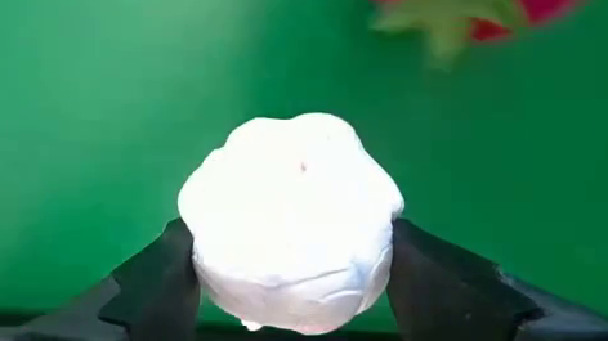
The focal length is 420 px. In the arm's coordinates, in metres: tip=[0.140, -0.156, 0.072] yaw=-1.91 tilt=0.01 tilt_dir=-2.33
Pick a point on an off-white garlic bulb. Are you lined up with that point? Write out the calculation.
Off-white garlic bulb: at (291, 218)
Where the gripper would land: (286, 242)
Error right in the image ≈ -0.001 m
Error up in the image ≈ 0.015 m
Image right, in the arm's axes = (cos(yaw), sin(yaw)) = (cos(-1.91), sin(-1.91)) = (-0.333, -0.943)
Image up, in the arm's axes = (-sin(yaw), cos(yaw)) = (0.943, -0.333)
Move = error right × image right + error up × image up = -0.001 × (-0.333, -0.943) + 0.015 × (0.943, -0.333) = (0.014, -0.004) m
New position = tip + move = (0.140, -0.156) + (0.014, -0.004) = (0.154, -0.160) m
Length of the move = √(0.014² + (-0.004)²) = 0.015 m
Lined up (within 0.02 m)? 0.015 < 0.02, so yes
